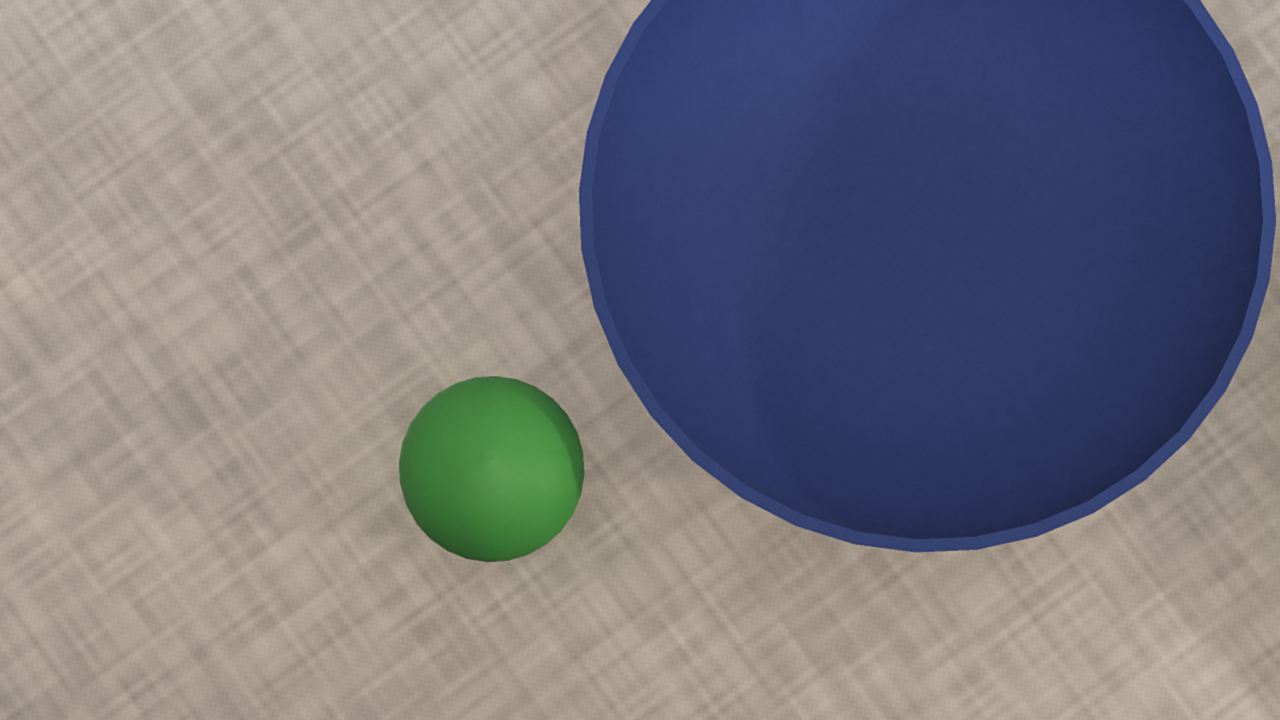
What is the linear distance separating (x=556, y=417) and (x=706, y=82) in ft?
0.296

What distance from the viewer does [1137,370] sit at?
1.079 meters

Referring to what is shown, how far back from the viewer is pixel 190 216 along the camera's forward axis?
3.609ft

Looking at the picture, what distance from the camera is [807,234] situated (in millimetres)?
1096

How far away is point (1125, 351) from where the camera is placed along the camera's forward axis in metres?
1.083

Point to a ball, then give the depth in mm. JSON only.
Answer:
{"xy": [491, 468], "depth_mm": 1048}

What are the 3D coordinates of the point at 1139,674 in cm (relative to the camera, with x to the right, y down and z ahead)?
(11.7, 7.3, 108.4)

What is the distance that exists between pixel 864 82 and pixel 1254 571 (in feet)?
0.484

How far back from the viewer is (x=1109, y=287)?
1.092 metres

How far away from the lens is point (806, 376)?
1090 millimetres

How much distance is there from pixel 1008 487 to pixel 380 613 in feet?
0.490

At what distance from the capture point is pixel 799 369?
1.090 meters

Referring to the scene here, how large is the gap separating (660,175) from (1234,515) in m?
0.157

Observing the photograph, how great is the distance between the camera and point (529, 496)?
1.050m

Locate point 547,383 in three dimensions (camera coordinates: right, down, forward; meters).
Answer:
(-0.022, 0.006, 1.094)
